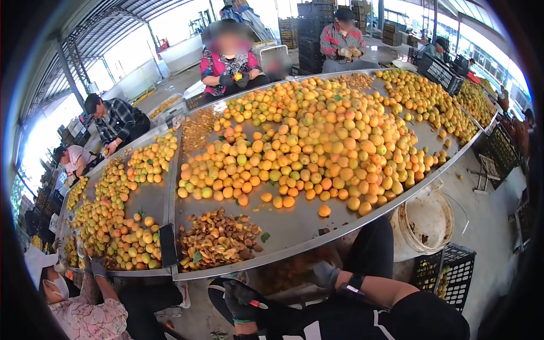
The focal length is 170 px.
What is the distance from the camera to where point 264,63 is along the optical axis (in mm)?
1657

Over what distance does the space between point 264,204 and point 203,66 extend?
1.056 m

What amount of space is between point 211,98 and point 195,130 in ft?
1.471

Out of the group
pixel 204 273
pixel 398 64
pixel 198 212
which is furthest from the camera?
pixel 398 64

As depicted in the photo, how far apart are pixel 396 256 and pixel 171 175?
1.154m

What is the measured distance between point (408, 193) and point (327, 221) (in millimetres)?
330

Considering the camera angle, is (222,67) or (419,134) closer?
(419,134)

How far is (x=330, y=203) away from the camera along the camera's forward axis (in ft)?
1.964

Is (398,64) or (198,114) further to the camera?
(398,64)

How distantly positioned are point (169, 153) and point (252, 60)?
89.1cm

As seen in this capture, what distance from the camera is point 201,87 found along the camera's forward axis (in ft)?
4.889

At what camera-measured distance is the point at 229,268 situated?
45.1 centimetres

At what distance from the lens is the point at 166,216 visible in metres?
0.575

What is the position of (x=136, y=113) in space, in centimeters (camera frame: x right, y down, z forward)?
(-127.6, -51.5, 115.7)

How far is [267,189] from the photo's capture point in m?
0.672

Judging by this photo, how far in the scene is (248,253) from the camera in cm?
50.9

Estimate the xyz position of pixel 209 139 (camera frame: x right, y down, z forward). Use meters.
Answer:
(-0.363, -0.172, 0.907)

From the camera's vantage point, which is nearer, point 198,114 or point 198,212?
point 198,212

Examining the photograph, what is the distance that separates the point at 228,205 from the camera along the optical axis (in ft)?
2.168

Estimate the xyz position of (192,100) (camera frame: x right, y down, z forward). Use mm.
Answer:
(-881, -741, 1606)

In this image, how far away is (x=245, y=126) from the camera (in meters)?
0.977

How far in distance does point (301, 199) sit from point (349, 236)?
1.572ft

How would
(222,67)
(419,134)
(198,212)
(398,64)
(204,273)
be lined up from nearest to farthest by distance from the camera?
1. (204,273)
2. (198,212)
3. (419,134)
4. (222,67)
5. (398,64)
